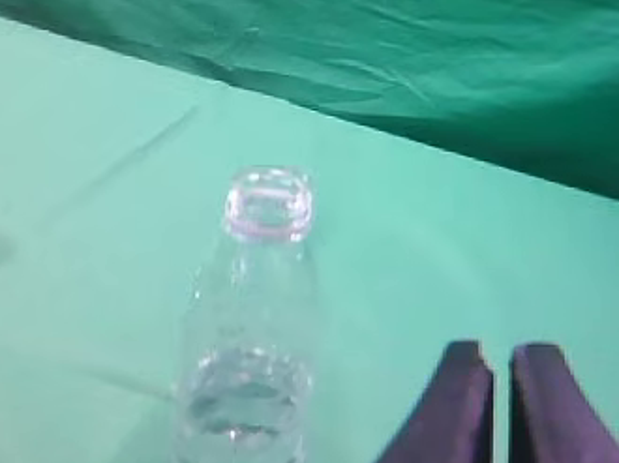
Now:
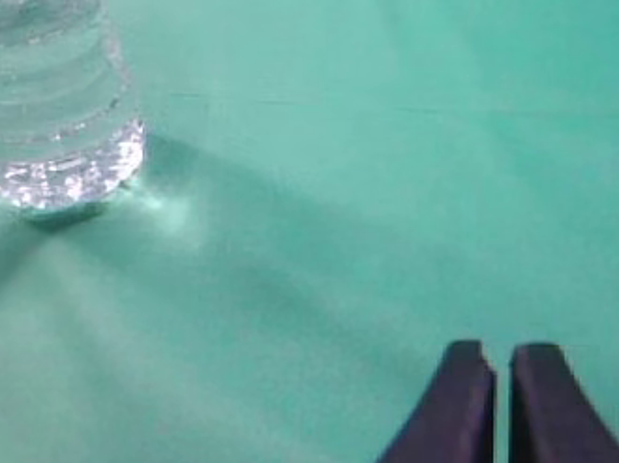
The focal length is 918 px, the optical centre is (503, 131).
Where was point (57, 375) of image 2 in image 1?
out of view
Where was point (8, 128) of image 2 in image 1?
out of view
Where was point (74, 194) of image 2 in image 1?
out of view
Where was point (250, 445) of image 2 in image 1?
out of view
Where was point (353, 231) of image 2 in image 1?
out of view
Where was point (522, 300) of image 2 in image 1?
out of view
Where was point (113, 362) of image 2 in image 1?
out of view
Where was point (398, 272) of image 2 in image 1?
out of view
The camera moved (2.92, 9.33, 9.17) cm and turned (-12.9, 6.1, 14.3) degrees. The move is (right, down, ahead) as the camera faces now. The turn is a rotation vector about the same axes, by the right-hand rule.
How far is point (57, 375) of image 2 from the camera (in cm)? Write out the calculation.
Match in image 1: out of view, so can't triangulate
Depth ≈ 27.7 cm
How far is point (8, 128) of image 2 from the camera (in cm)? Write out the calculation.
Match in image 1: out of view, so can't triangulate
Depth ≈ 31.2 cm
